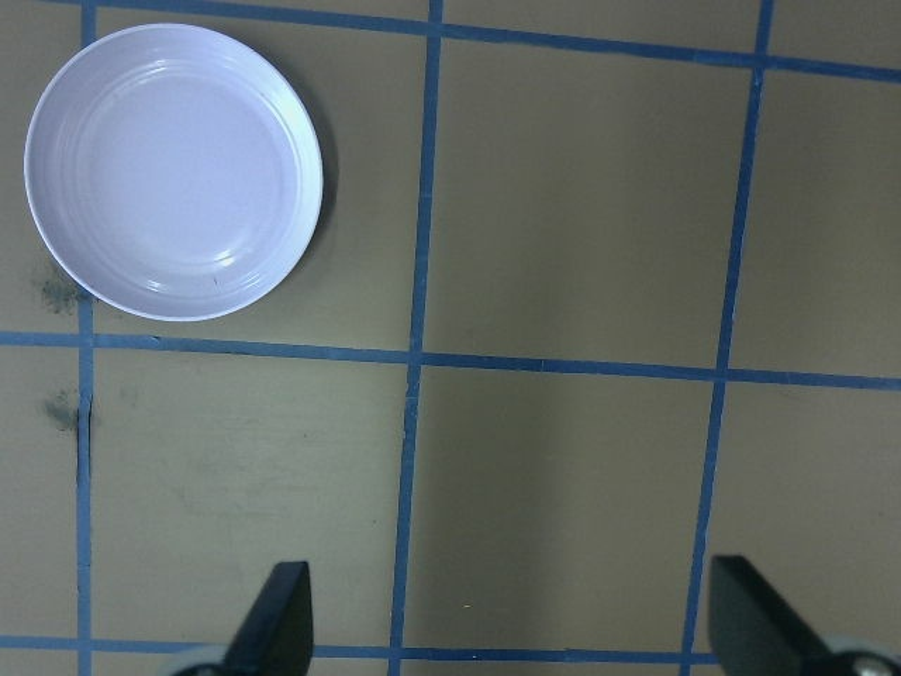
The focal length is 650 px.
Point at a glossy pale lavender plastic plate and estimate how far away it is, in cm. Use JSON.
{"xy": [173, 162], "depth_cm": 46.1}
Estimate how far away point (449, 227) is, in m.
0.483
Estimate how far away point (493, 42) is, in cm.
47.0
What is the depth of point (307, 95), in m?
0.465
